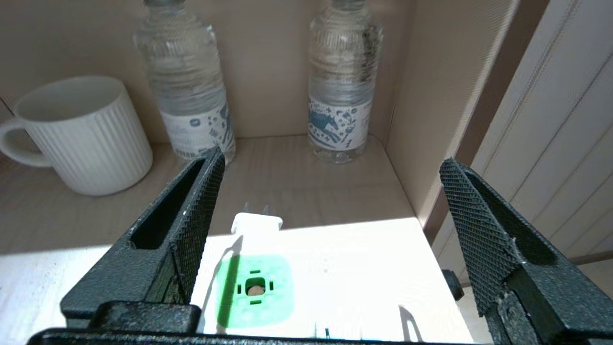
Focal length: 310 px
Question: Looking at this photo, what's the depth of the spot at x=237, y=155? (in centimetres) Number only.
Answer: 39.1

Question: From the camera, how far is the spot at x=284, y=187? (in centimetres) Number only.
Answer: 34.6

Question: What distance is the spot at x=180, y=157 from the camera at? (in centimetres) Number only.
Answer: 35.3

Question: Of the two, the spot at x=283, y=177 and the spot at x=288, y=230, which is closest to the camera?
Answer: spot at x=288, y=230

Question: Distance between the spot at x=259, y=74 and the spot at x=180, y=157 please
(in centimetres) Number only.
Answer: 13.3

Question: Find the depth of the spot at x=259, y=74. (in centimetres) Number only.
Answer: 36.4

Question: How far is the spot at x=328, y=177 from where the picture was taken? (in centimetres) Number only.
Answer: 35.7

